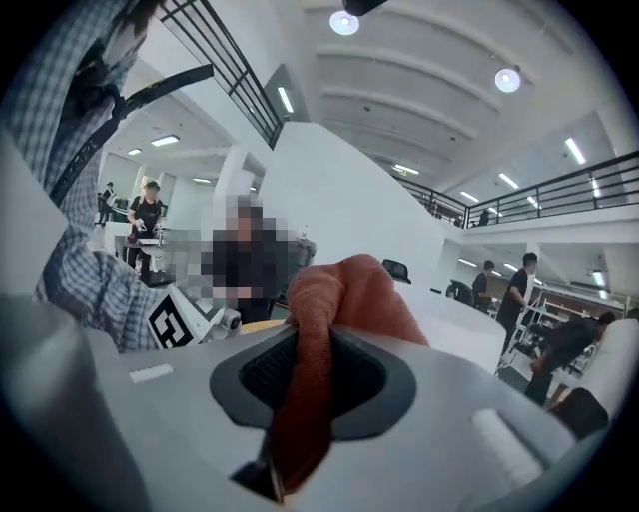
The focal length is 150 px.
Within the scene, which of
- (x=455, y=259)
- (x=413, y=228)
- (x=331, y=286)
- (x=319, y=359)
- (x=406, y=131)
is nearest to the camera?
(x=319, y=359)

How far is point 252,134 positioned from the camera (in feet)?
6.815

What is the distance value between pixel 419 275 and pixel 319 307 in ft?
9.707

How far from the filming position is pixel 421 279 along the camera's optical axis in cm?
240.4

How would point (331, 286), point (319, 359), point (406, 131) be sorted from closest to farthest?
point (319, 359)
point (331, 286)
point (406, 131)

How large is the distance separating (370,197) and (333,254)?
1.170 m

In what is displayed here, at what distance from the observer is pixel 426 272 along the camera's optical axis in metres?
2.400

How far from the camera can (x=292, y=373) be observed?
3.30 inches

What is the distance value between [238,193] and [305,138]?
1.853 m

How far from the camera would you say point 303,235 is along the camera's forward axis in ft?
8.191

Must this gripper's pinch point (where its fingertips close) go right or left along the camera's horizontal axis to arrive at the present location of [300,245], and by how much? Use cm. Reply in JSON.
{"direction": "left", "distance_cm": 25.5}

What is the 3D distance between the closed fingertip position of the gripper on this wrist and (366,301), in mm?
46

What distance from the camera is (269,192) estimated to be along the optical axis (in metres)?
2.634

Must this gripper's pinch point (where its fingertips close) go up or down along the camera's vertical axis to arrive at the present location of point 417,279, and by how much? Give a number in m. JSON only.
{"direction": "down", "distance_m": 0.451}

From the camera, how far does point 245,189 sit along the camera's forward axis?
1.835 m

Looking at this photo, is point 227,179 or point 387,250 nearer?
point 227,179

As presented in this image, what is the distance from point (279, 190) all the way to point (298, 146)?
1.007 m

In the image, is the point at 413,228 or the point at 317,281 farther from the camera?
the point at 413,228

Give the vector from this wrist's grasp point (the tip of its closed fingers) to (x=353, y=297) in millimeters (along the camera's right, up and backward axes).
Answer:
(34, 18, -4)

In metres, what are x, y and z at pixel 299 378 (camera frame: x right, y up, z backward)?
(-0.013, -0.082, -0.080)

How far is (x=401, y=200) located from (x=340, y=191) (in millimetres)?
1099

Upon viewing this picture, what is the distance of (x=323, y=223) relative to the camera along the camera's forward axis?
8.129 feet

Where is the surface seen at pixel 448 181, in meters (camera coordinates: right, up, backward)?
(4.462, 2.401, -3.928)

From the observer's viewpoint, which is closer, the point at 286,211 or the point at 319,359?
the point at 319,359

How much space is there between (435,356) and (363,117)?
5.095 metres

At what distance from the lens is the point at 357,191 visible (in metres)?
2.447

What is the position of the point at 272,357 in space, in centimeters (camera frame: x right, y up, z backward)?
(-2.5, -5.7, -6.9)
